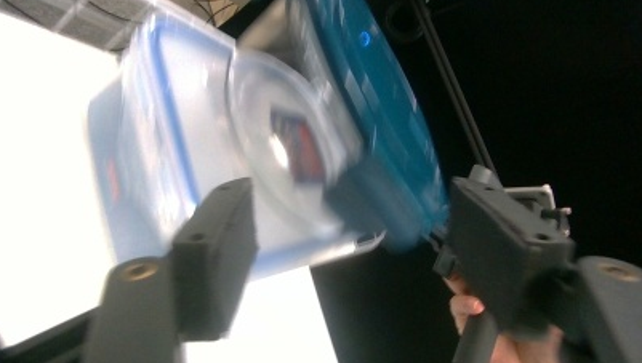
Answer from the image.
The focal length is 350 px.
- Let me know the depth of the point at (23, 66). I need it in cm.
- around 33.1 cm
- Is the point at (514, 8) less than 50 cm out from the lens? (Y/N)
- N
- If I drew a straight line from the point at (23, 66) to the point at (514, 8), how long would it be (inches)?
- around 50.9 in
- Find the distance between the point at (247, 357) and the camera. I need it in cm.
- around 46.9 cm
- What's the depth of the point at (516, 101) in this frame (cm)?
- around 112.6 cm
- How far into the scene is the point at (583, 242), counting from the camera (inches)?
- around 40.9 in
